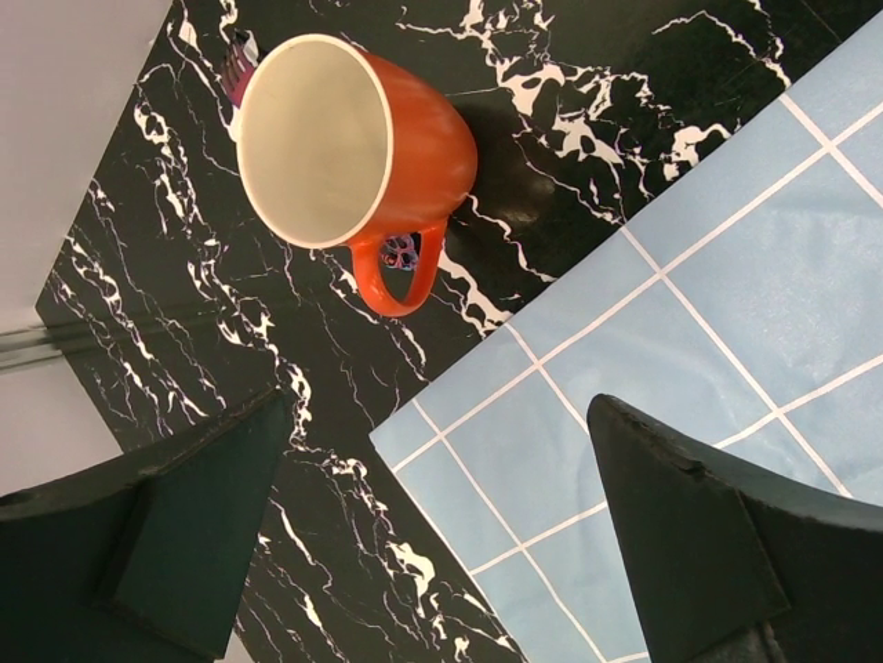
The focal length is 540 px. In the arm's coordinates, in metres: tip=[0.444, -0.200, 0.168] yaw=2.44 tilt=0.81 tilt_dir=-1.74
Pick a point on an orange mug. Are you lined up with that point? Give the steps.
Orange mug: at (356, 158)
Spot straight below the gripper: (573, 326)
Offset right in the image ≈ -0.115 m
Offset up in the image ≈ 0.086 m
Image right, in the arm's axes = (cos(yaw), sin(yaw)) = (cos(2.44), sin(2.44)) = (-0.764, 0.645)
Image up, in the arm's axes = (-sin(yaw), cos(yaw)) = (-0.645, -0.764)
Move = offset right × image right + offset up × image up = -0.115 × (-0.764, 0.645) + 0.086 × (-0.645, -0.764) = (0.032, -0.140) m
New position = tip + move = (0.444, -0.200) + (0.032, -0.140) = (0.476, -0.340) m
Distance to move = √(0.032² + (-0.140)²) = 0.144 m
Lined up (within 0.02 m)? 0.144 ≥ 0.02, so no
